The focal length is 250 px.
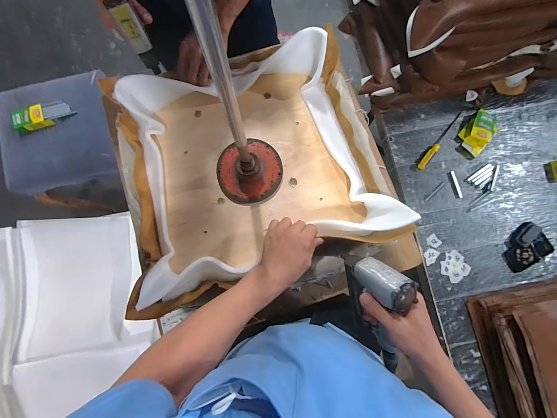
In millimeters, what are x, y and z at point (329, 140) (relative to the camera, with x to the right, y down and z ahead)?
(119, -162, 581)

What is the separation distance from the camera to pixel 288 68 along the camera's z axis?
56.8cm

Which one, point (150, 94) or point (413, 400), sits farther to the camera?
point (150, 94)

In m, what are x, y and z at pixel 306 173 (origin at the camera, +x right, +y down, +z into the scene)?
(0.066, -0.081, 0.569)

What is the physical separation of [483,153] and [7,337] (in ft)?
6.39

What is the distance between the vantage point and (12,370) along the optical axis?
954mm

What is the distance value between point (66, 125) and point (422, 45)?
127.3 cm

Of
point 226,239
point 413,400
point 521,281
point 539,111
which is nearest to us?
point 413,400

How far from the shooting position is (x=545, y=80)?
3.178 ft

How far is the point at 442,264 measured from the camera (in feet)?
2.88

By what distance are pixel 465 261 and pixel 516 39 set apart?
27.85 inches

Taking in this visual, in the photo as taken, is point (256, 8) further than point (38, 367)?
No

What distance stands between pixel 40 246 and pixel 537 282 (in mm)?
1983

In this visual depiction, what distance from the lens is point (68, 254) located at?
3.802ft

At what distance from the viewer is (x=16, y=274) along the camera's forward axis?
1004 mm

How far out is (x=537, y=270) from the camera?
0.87m

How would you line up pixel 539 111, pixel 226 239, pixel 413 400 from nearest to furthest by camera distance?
pixel 413 400
pixel 226 239
pixel 539 111

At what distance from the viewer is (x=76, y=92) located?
3.249 feet

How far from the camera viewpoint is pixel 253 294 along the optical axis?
1.286ft

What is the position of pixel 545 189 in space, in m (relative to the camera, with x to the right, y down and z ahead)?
(0.987, -0.072, 0.914)

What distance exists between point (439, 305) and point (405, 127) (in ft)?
2.16

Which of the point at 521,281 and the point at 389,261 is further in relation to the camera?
the point at 521,281

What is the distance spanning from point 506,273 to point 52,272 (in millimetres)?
1842
